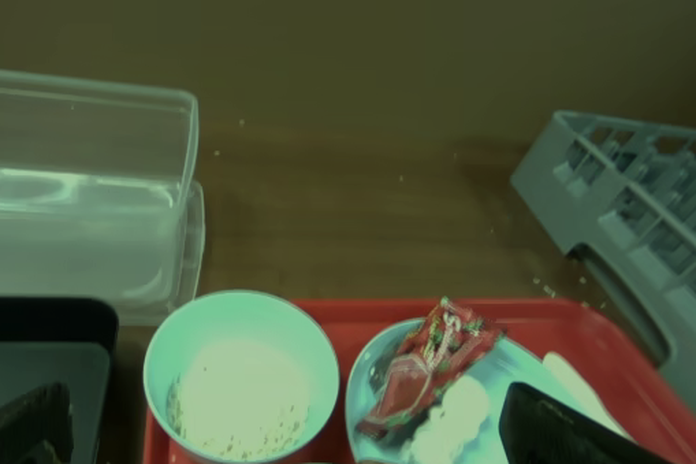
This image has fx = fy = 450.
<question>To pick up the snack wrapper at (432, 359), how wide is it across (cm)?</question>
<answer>I'd put it at 4.6 centimetres.</answer>
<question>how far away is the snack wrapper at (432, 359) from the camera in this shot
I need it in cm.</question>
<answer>Estimated at 32.0 centimetres.</answer>
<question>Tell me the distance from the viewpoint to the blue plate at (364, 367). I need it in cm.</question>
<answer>32.6 centimetres.</answer>
